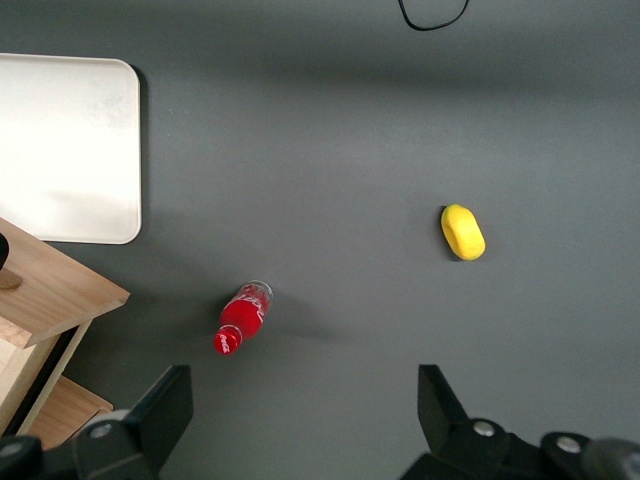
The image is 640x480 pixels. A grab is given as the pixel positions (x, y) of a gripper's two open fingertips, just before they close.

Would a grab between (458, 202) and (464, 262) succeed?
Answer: Yes

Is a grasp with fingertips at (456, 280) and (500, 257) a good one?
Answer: No

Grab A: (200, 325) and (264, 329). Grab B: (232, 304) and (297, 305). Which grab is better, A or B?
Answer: A

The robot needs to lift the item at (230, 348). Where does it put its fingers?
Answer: [[213, 321], [250, 344]]

